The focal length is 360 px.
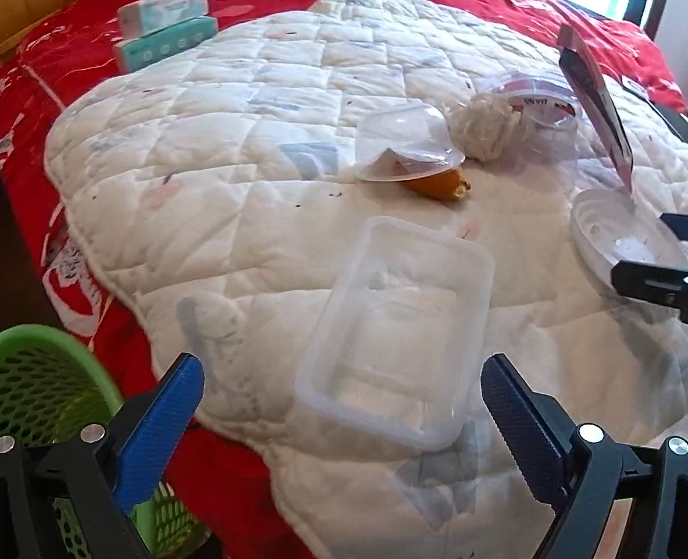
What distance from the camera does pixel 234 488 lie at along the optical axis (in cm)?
17.3

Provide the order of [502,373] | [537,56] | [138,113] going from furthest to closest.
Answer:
[537,56], [138,113], [502,373]

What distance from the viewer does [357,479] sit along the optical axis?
5.23 inches

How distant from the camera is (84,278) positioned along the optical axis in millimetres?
258

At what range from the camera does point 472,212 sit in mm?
199

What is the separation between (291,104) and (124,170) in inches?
5.88

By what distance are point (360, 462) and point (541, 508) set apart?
0.089 meters

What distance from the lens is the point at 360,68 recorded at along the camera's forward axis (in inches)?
13.53

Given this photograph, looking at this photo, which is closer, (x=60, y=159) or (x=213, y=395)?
(x=213, y=395)

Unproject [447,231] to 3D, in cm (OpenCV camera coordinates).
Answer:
(5.6, -2.6, 18.9)

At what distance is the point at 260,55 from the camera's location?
0.361 meters

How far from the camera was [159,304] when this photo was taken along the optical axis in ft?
0.596

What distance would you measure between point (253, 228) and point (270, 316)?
51 mm

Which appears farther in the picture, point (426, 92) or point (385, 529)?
point (426, 92)

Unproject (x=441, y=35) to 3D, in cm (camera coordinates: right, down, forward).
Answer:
(15.4, -37.9, 45.2)

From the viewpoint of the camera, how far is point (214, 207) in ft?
0.629

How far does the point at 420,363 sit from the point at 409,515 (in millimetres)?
67

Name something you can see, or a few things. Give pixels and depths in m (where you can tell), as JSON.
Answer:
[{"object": "clear rectangular plastic container", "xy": [393, 330]}, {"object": "white quilt", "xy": [236, 126], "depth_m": 0.241}, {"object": "green perforated basket", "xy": [27, 406]}]
